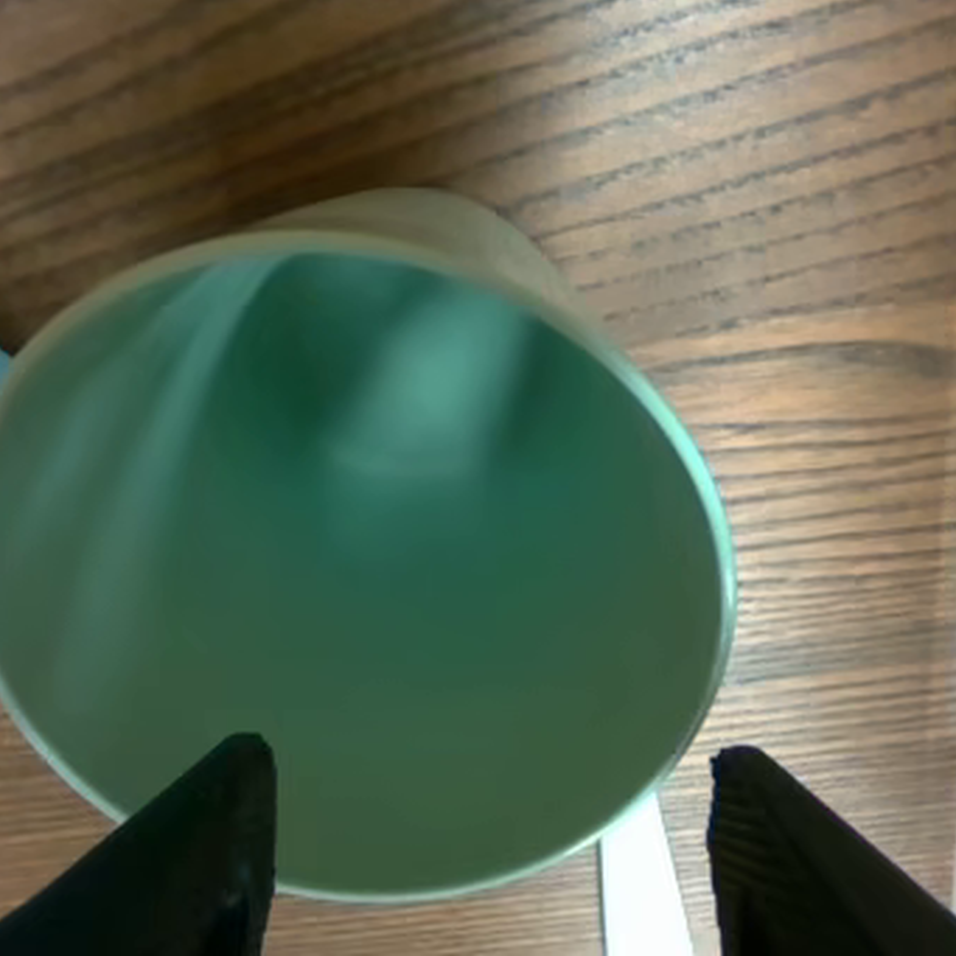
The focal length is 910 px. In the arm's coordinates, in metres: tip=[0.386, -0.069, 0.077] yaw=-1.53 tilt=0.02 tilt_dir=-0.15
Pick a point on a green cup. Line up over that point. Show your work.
Green cup: pixel (343, 525)
Spot straight below the gripper: (493, 491)
Offset right in the image ≈ -0.025 m
Offset up in the image ≈ -0.005 m
Image right, in the arm's axes = (cos(yaw), sin(yaw)) = (cos(-1.53), sin(-1.53)) = (0.041, -0.999)
Image up, in the arm's axes = (-sin(yaw), cos(yaw)) = (0.999, 0.041)
Move = offset right × image right + offset up × image up = -0.025 × (0.041, -0.999) + (-0.005) × (0.999, 0.041) = (-0.006, 0.025) m
Target = tip + move = (0.386, -0.069) + (-0.006, 0.025) = (0.380, -0.044) m
Length of the move = √((-0.006)² + 0.025²) = 0.026 m
Lined up already (within 0.02 m)? 0.026 ≥ 0.02, so no
